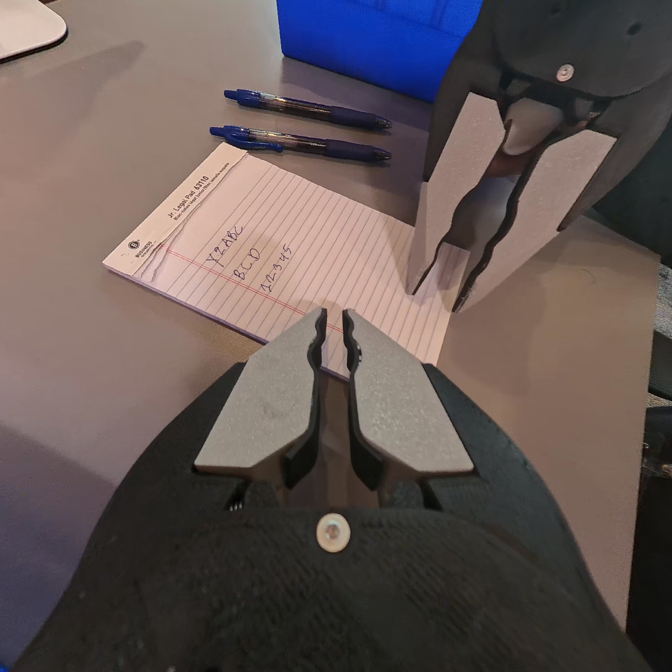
1. Distance of the spot at pixel (368, 227) from the lens? Round it. Reply in plain English.
Its depth is about 21 cm.
2. Is it the spot at pixel (301, 338) or the spot at pixel (30, 402) that's closer to the camera? Reply in plain English.
The spot at pixel (301, 338) is in front.
3. Which of these is closer to the viewer: the spot at pixel (631, 585) or the spot at pixel (538, 157)? Reply in plain English.
The spot at pixel (538, 157) is closer.
4. Which one's nearer, the spot at pixel (655, 444) or the spot at pixel (670, 82)? Reply in plain English.
The spot at pixel (670, 82) is closest.
5. how far is the spot at pixel (670, 82) from the spot at pixel (538, 157) in real life
Round it. Reply in plain English.
Around 5 cm, point to point.
